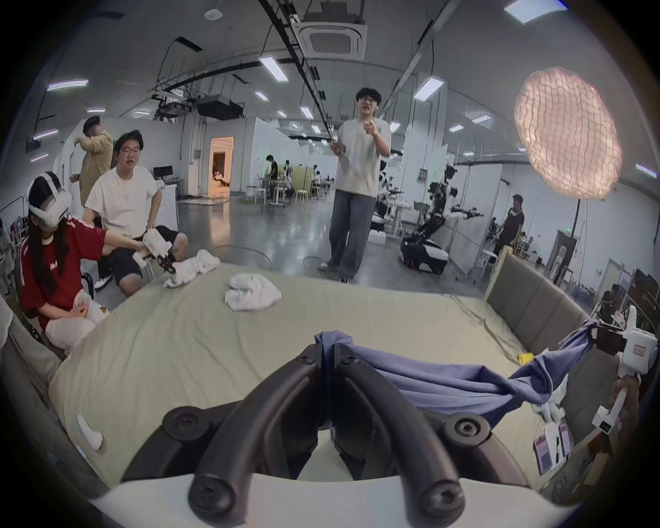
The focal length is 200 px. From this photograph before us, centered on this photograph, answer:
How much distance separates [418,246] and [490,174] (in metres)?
1.60

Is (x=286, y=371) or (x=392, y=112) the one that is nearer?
(x=286, y=371)

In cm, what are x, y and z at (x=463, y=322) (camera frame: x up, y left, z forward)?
(-29.2, -66.5, 80.3)

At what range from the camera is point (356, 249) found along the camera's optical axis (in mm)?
1735

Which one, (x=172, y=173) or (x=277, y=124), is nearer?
(x=172, y=173)

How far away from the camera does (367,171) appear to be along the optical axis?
1.48 meters

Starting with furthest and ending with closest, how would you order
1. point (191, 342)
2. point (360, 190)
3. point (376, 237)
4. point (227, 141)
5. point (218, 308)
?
point (227, 141)
point (376, 237)
point (360, 190)
point (218, 308)
point (191, 342)

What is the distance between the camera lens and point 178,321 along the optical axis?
56.7 centimetres

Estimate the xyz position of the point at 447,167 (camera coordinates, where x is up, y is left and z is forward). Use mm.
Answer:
(1331, -1592, 2139)

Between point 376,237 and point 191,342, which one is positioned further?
point 376,237

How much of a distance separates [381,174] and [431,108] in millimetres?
3472

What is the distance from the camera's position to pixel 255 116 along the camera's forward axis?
545.3cm

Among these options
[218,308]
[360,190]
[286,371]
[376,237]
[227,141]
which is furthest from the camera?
[227,141]

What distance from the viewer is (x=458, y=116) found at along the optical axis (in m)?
4.23

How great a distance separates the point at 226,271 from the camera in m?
0.95

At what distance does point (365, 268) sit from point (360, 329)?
5.561 ft

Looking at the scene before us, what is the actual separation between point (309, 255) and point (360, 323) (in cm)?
181.3

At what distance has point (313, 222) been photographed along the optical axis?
4051 mm

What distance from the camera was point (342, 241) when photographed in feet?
6.29

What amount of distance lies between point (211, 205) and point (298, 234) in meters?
3.32

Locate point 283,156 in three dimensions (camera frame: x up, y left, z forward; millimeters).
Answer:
(4013, 1727, 6346)

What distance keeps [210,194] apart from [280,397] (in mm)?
7551

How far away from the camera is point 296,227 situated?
3.58 m
